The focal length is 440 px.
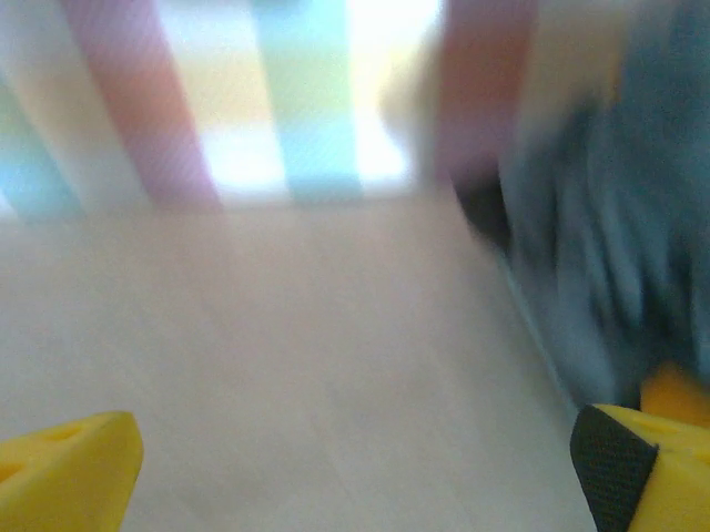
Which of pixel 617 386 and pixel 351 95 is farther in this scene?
pixel 351 95

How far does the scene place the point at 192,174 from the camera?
0.514 m

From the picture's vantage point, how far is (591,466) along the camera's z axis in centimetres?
8.7

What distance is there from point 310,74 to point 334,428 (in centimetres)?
33.8

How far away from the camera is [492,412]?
0.307 meters

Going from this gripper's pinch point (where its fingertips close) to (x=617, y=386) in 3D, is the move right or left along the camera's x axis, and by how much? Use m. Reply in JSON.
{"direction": "right", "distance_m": 0.130}

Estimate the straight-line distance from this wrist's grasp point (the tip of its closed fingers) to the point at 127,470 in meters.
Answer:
0.048

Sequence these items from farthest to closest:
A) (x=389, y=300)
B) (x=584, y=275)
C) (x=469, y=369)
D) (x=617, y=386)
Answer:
(x=389, y=300), (x=469, y=369), (x=584, y=275), (x=617, y=386)

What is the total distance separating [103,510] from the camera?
0.265 ft

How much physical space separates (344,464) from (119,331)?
235mm

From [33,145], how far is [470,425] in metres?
0.542

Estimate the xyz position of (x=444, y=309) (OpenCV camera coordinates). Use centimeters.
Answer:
(8.2, 3.7, 37.8)

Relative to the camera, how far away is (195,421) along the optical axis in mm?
318

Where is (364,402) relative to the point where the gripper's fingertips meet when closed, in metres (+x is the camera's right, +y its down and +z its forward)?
(0.009, 0.064, 0.227)

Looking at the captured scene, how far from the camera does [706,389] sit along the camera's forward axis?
0.188 m

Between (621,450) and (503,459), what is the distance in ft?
0.757

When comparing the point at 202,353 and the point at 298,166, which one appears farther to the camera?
the point at 298,166

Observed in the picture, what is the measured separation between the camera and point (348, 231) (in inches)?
18.35

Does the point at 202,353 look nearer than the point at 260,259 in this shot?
Yes

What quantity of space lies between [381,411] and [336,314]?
100mm

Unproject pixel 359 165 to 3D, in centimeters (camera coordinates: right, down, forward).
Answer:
(1.2, -11.9, 50.9)

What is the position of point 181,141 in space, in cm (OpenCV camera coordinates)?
(-18.9, -14.2, 48.7)

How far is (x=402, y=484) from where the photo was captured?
276 mm

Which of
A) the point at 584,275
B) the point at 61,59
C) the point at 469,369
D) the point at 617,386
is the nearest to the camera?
the point at 617,386

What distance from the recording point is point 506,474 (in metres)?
0.276

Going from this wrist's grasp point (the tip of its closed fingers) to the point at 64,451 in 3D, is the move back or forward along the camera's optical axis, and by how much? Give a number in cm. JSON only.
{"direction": "back", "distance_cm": 2.1}

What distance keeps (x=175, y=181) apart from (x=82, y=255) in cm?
13.2
